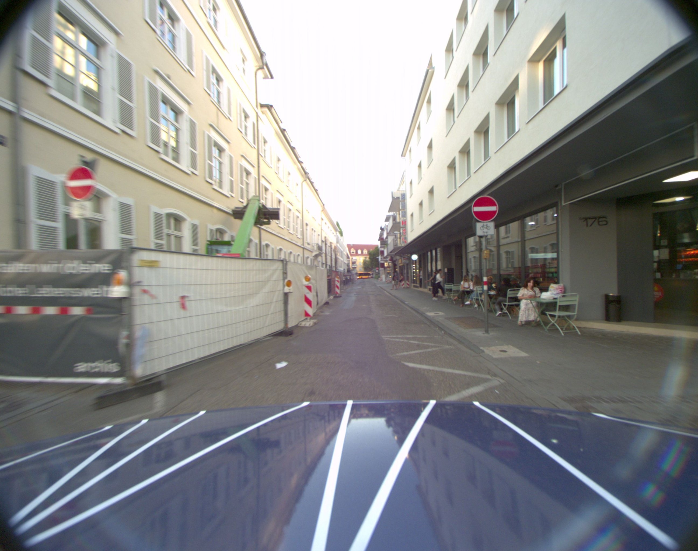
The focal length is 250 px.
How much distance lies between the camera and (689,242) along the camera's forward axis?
311 inches

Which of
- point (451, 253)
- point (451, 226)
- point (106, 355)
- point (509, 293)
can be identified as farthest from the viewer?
point (451, 253)

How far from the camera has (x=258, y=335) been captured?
547cm

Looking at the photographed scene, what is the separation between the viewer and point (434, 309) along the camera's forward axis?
35.5 ft

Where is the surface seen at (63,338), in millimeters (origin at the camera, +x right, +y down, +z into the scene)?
(-3745, 790, 3199)

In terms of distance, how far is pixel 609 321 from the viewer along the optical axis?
213 inches

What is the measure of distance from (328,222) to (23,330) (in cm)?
4714

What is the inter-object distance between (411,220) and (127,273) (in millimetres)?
23061

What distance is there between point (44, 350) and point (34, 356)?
0.42 ft

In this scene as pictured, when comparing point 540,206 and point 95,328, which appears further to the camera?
point 540,206

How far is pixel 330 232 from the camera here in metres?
51.7

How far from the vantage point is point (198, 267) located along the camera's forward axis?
4.14 m

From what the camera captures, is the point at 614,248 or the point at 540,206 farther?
the point at 540,206

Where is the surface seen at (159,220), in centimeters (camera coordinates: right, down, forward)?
(-637, -193, 816)

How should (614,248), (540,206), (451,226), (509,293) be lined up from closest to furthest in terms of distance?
(614,248)
(540,206)
(509,293)
(451,226)

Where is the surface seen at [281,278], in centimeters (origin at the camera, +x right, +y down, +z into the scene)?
(-178, 0, 628)

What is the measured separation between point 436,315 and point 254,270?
688cm

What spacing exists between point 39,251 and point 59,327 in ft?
11.8

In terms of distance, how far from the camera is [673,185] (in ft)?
16.2

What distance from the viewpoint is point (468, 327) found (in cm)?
708

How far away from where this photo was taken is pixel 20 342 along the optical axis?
321 cm

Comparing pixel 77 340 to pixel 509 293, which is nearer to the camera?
pixel 77 340

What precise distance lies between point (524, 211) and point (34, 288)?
10255 mm
